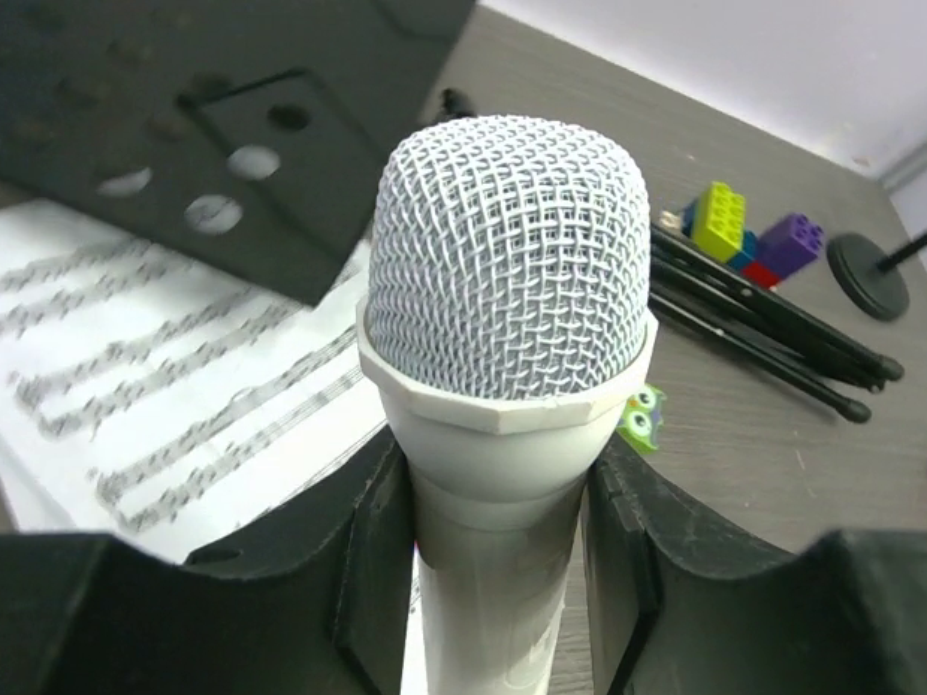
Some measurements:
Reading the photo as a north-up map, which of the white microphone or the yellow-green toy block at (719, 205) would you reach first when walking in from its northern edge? The yellow-green toy block.
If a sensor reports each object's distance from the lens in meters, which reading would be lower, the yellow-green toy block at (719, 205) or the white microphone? The white microphone.
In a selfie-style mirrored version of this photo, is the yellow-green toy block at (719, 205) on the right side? No.
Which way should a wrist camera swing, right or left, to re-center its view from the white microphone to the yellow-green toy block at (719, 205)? Right.
